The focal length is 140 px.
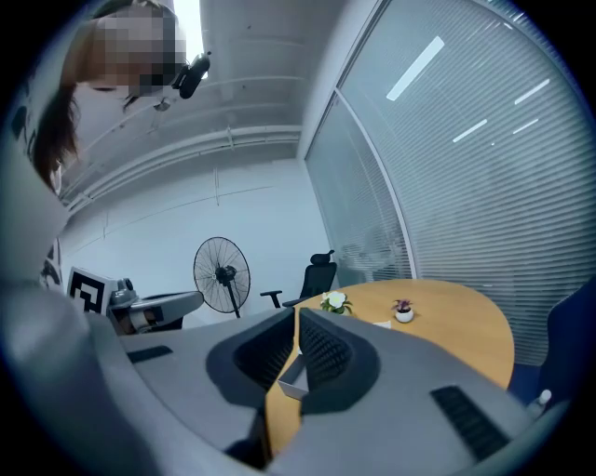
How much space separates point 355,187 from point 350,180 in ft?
0.274

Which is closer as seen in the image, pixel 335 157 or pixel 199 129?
pixel 335 157

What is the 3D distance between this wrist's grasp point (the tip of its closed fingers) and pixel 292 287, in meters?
1.843

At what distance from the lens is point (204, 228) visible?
5.750ft

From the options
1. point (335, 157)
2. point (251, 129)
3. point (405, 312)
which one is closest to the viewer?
point (405, 312)

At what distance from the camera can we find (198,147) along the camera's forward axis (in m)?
1.461

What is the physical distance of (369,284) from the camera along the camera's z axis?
0.907 m

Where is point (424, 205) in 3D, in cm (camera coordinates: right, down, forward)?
(66.4, -18.0, 60.4)

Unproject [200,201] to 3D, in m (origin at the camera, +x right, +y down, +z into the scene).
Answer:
(-1.491, -0.566, 1.795)

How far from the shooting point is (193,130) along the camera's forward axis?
1.688 metres

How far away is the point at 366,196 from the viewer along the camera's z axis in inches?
40.28

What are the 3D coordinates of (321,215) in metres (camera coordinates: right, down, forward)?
(0.281, -0.324, 1.867)

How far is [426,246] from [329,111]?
4.796 ft

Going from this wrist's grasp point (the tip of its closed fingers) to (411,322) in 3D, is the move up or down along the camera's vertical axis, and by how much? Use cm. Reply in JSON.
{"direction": "down", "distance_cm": 24.2}

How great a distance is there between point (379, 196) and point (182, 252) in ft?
7.903

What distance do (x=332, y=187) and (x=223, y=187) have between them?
1.588m

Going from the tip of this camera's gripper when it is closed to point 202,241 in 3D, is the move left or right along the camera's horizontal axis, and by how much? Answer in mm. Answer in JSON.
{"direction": "left", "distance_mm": 1363}

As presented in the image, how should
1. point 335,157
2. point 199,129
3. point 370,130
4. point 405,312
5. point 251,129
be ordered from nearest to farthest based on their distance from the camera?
point 405,312, point 370,130, point 335,157, point 251,129, point 199,129

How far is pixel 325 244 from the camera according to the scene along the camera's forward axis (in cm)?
194.3

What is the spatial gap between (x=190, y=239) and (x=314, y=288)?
180.2cm

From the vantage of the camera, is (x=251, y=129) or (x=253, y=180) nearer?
(x=251, y=129)

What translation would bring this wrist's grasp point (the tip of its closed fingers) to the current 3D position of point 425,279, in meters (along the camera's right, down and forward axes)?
(0.739, 0.185, 0.546)

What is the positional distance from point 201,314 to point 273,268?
1.234 m

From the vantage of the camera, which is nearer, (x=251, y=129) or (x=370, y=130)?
(x=370, y=130)

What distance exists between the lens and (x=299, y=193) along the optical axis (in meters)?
2.061

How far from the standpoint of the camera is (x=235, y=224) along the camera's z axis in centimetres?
184.3

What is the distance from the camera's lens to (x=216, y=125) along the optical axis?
1788 mm
